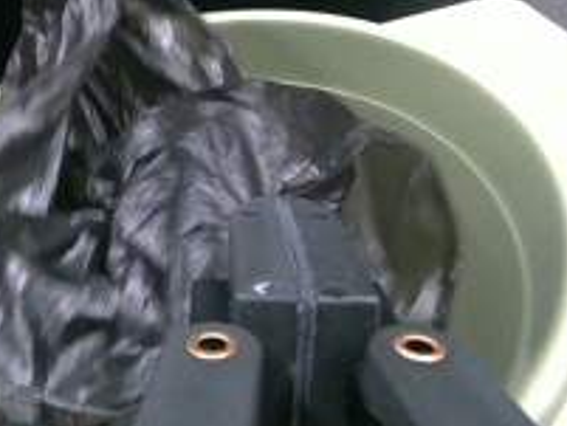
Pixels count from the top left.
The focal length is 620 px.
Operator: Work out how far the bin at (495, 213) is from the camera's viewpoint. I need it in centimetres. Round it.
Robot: Looks like 22 cm.
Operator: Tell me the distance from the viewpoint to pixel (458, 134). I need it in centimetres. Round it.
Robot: Approximately 23 cm.
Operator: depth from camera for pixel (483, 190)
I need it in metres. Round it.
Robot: Depth: 0.22 m.
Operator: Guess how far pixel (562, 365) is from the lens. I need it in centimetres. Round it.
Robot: About 14 cm from the camera.
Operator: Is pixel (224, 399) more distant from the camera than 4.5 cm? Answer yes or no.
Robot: yes
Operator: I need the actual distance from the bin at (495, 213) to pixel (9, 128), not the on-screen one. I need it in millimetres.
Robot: Approximately 163 mm.
